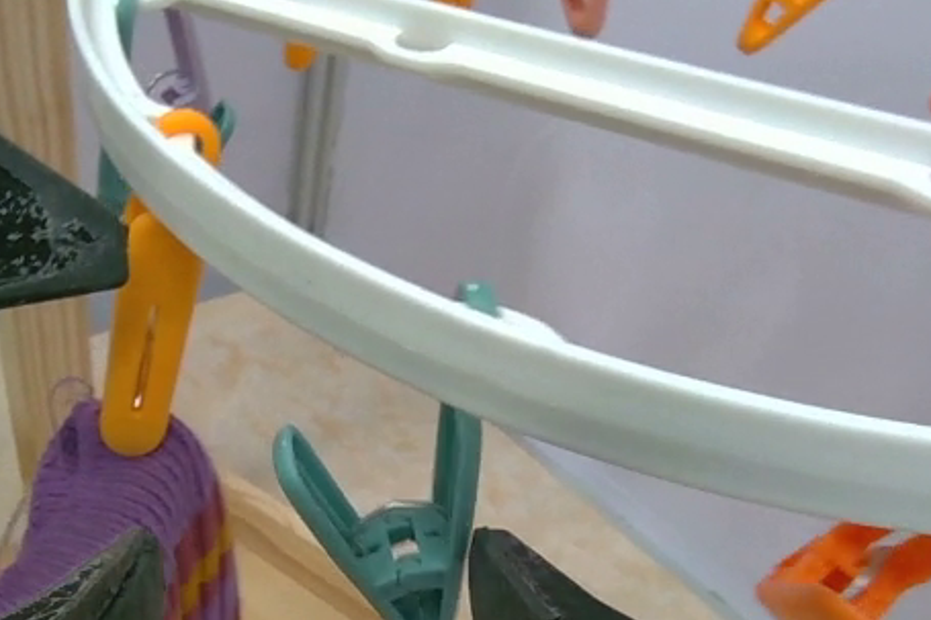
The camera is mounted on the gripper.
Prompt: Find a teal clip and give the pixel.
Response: column 406, row 533

